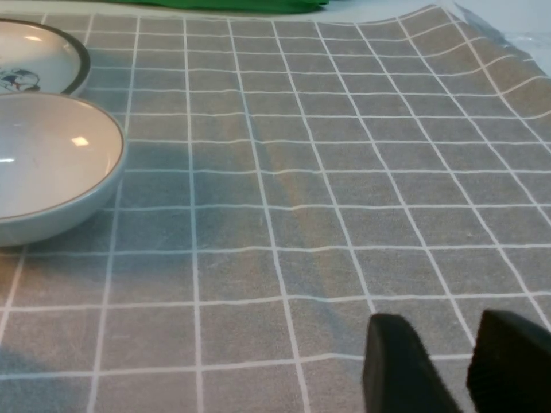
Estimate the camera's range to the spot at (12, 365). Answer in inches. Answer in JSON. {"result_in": 9.3}
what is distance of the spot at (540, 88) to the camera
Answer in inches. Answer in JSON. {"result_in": 19.1}
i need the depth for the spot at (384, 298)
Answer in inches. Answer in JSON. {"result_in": 11.4}
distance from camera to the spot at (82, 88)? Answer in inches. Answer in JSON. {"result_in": 15.6}
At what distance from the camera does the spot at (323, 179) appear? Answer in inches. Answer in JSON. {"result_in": 14.5}
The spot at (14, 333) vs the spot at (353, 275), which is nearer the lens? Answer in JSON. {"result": "spot at (14, 333)"}
